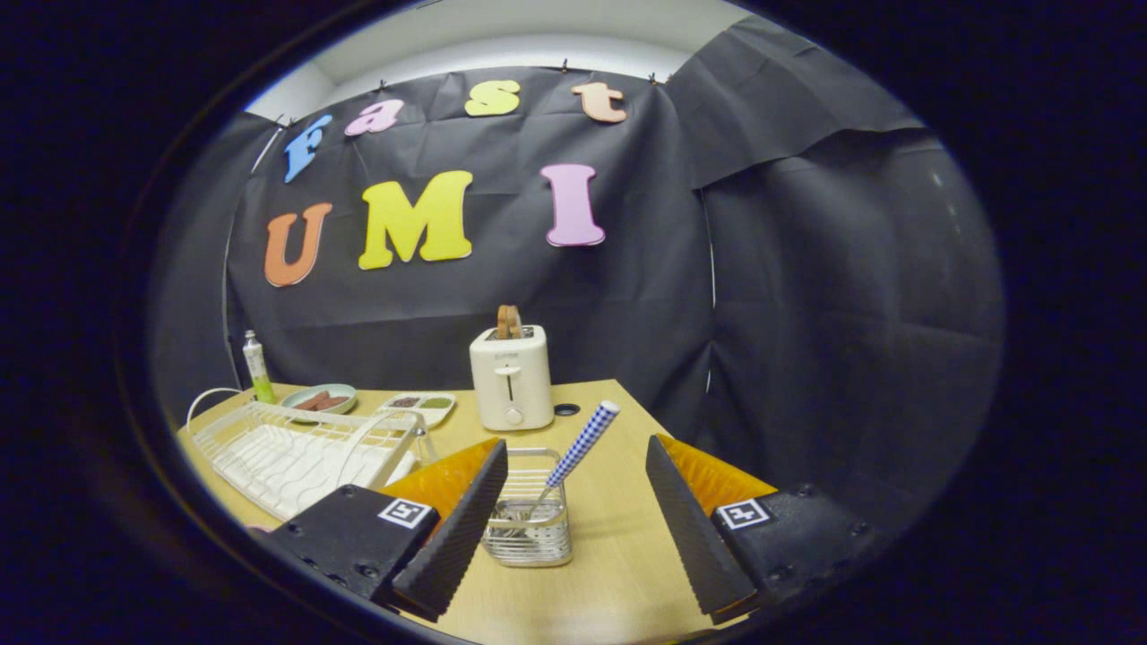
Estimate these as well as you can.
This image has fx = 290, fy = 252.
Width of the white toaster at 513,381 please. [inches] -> Roughly 4.7 inches.
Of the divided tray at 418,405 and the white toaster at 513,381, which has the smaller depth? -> The white toaster is the nearer one.
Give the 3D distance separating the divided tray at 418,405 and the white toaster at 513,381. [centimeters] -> ~28.0 centimeters
